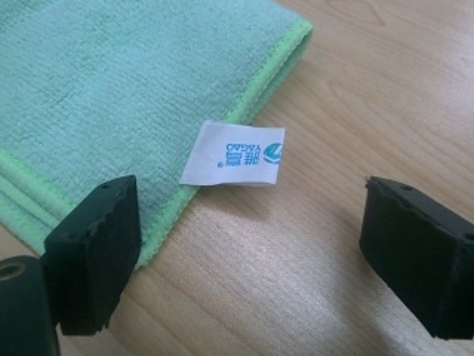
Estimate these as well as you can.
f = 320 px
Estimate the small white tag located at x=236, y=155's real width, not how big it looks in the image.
Approximately 0.018 m.
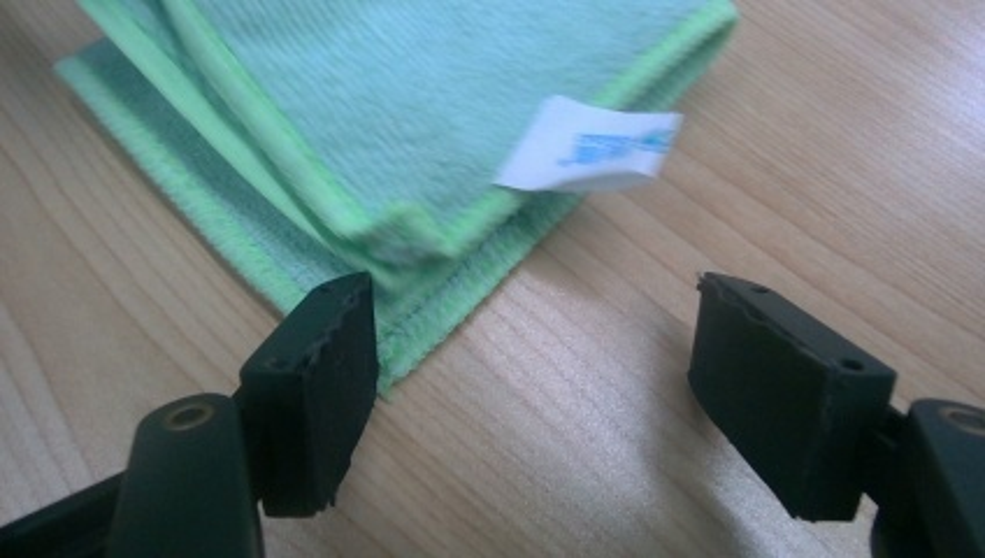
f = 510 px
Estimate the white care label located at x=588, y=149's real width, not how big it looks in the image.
Approximately 0.017 m.
